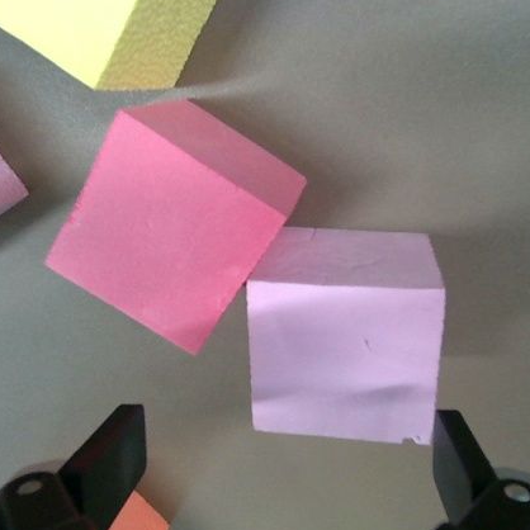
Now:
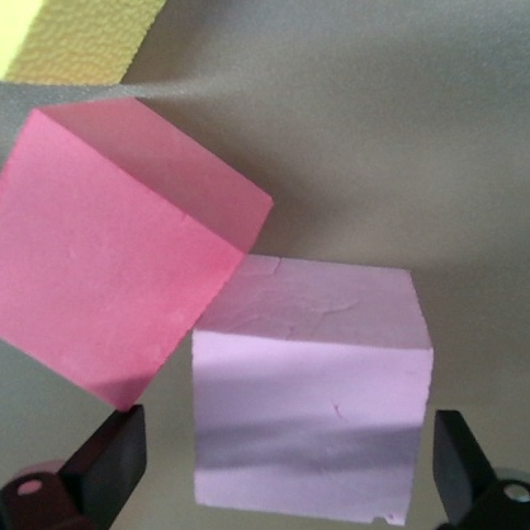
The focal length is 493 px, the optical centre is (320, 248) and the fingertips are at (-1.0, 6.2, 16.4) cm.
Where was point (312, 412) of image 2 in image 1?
[346, 346]
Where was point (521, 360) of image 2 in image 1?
out of view
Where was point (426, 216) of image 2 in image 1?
[440, 185]
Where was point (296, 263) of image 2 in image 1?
[328, 231]
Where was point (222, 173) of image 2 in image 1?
[263, 157]
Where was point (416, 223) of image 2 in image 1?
[432, 193]
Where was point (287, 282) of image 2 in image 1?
[321, 245]
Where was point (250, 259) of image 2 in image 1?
[290, 230]
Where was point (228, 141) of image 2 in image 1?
[266, 130]
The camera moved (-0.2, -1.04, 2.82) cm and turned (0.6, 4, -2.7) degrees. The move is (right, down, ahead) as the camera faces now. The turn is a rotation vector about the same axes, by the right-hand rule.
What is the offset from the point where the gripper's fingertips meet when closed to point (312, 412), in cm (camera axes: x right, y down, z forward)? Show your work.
In image 1: (346, 346)
Lens distortion: small
Without the rotation = (346, 346) rotated by (-0.6, -4, 2.7) degrees = (307, 352)
Disparity in y = 352 - 412 = -60 px
Pixels from centre = 352 - 248 = 104 px
Depth = (focal length * move down - pixels from centre * move ahead) / disparity = (493 * (-1.04) - 104 * 2.82) / (-60) = (-512.72 - 293.28) / (-60) = -806 / (-60) = 13.4 cm
Right of the camera = (x - centre x) * depth / focal length = (312 - 320) * 13.4 / 493 = -0.2 cm
Down from the camera = (y - centre y) * depth / focal length = (412 - 248) * 13.4 / 493 = 4.5 cm
Offset = (right, down, depth) - fingertips = (-0.2, 4.5, 13.4) - (-1.0, 6.2, 16.4) = (0.8, -1.7, -3.0) cm
Is that point where the fingertips would close? no
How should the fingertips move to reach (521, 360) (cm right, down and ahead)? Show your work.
In image 1: out of view, so can't triangulate
Depth by eye: about 19.3 cm
Right of the camera = (x - centre x) * depth / focal length = (521 - 320) * 19.3 / 493 = 7.9 cm
Down from the camera = (y - centre y) * depth / focal length = (360 - 248) * 19.3 / 493 = 4.4 cm
Offset = (right, down, depth) - fingertips = (7.9, 4.4, 19.3) - (-1.0, 6.2, 16.4) = (8.9, -1.8, 2.9) cm
Is that point where the fingertips would close? no
